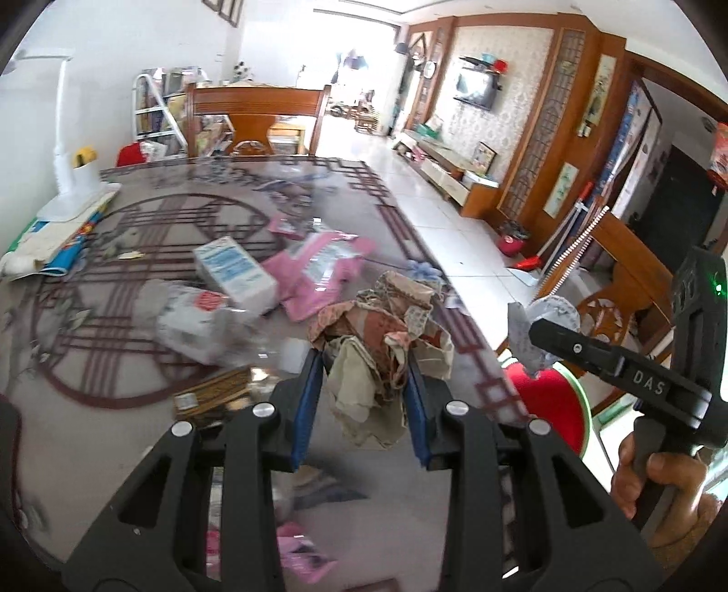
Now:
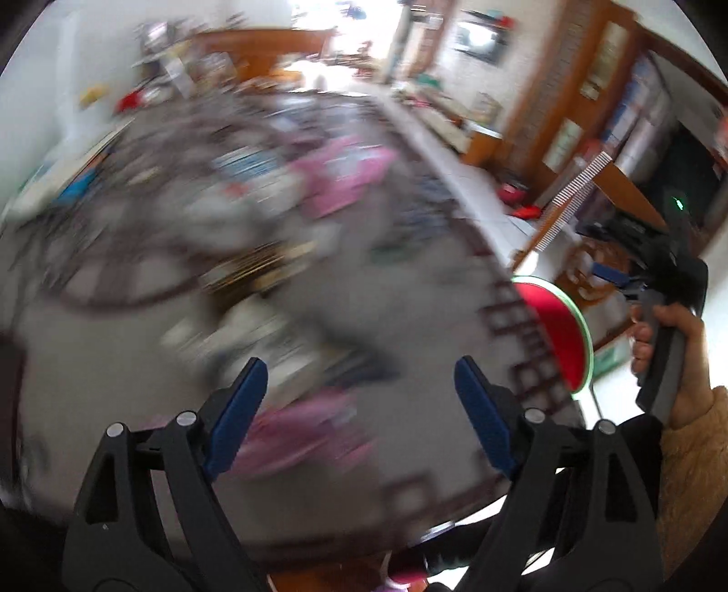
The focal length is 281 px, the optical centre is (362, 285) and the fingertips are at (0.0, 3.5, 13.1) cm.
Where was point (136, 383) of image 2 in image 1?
[122, 481]
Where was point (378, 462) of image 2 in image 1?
[347, 570]
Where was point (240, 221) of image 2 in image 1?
[215, 336]
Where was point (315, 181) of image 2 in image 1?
[292, 283]
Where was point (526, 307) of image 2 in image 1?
[516, 404]
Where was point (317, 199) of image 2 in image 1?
[296, 303]
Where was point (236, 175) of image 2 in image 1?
[213, 272]
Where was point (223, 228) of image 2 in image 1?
[198, 342]
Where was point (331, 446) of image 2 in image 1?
[301, 559]
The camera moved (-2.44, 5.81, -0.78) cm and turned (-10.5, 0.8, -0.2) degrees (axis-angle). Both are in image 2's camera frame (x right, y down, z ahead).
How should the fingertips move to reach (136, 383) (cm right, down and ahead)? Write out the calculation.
In image 1: (122, 481)
Lens distortion: too large to triangulate
Depth ≈ 15.2 cm
Right of the camera ≈ -17.1 cm
Down from the camera ≈ 7.4 cm
Offset = (right, down, depth) − fingertips = (-17.1, 7.4, 15.2) − (0.0, 3.5, 13.1) = (-17.1, 3.9, 2.1) cm
Between the fingers? no
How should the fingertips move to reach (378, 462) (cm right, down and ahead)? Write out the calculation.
In image 1: (347, 570)
Lens distortion: too large to triangulate
Depth ≈ 16.6 cm
Right of the camera ≈ 1.1 cm
Down from the camera ≈ 12.2 cm
Offset = (right, down, depth) − fingertips = (1.1, 12.2, 16.6) − (0.0, 3.5, 13.1) = (1.1, 8.7, 3.5) cm
Between the fingers? no
